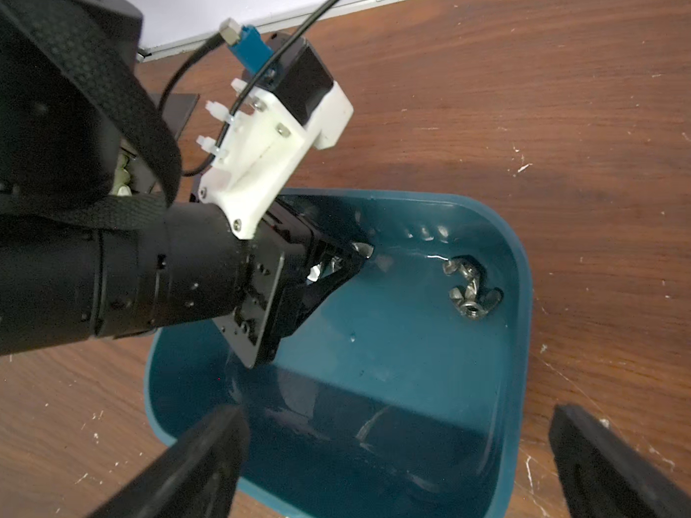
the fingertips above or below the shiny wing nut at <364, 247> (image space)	below
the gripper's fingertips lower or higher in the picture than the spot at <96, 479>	higher
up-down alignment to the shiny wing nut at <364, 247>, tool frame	down 39 millimeters
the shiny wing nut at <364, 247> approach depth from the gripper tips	172 millimeters
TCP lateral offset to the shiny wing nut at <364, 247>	left 16 millimeters
